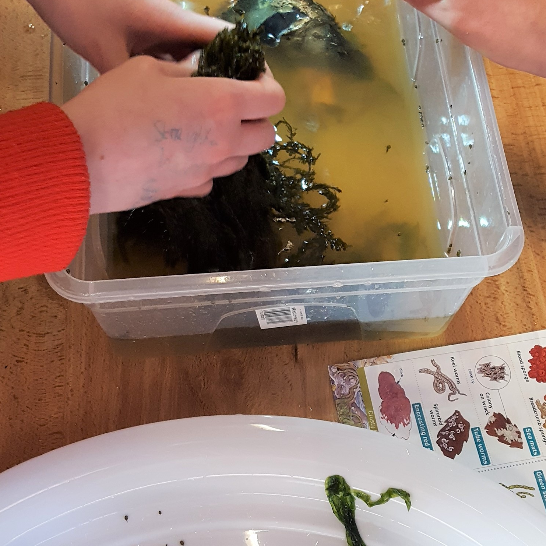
width across the clump of brown seaweed at (x=244, y=197) ... 14.3 cm.
the clump of brown seaweed at (x=244, y=197) depth value ... 51.1 cm.
the clear plastic tub camera depth ... 56.2 cm.
